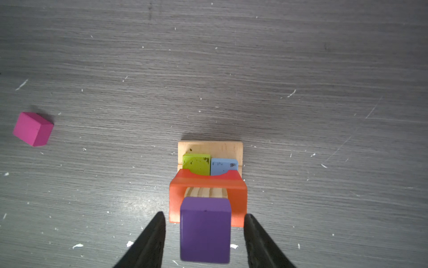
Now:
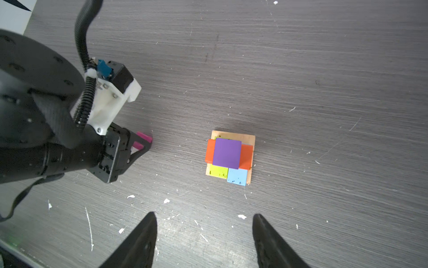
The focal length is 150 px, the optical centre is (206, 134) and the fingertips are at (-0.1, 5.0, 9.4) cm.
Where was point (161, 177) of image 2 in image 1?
[115, 215]
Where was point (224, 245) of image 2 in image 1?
out of view
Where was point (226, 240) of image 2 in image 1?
out of view
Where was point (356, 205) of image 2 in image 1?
[366, 211]
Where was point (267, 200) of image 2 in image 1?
[263, 222]
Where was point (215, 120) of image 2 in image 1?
[180, 121]
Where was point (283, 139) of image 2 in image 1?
[280, 139]
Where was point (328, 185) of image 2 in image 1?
[336, 192]
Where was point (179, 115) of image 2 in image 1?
[123, 119]
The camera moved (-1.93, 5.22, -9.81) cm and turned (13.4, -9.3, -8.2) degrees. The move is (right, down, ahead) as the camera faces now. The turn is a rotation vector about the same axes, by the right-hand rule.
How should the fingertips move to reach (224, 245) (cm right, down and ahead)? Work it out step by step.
Match in image 1: out of view, so can't triangulate
Depth by eye: about 24.6 cm
Right of the camera: about 3.1 cm
Down from the camera: about 17.0 cm
From the fingertips = (right, down, depth) - fingertips = (3.1, 17.0, 24.6) - (-0.1, 5.0, 9.4) = (3.2, 12.0, 15.2) cm
Is that point where the fingertips would close? no
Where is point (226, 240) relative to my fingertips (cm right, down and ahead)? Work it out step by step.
Match in image 1: out of view, so can't triangulate
Depth by eye: about 24.7 cm
Right of the camera: about 3.4 cm
Down from the camera: about 16.4 cm
From the fingertips = (right, down, depth) - fingertips = (3.4, 16.4, 24.7) - (-0.1, 5.0, 9.4) = (3.5, 11.4, 15.3) cm
Is that point where the fingertips would close? no
